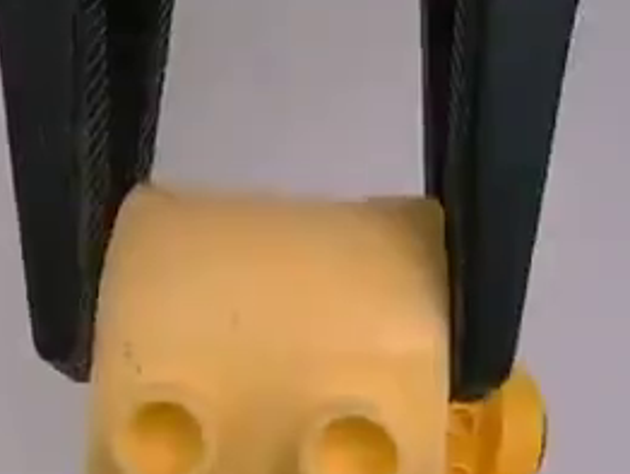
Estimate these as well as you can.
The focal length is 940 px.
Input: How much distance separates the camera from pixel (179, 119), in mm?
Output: 294 millimetres
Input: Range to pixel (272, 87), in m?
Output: 0.305 metres
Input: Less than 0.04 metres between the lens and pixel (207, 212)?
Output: No
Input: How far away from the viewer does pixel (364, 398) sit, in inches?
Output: 3.1 inches
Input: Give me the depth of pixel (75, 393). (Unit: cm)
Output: 25.8 centimetres
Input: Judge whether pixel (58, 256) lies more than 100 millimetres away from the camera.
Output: No
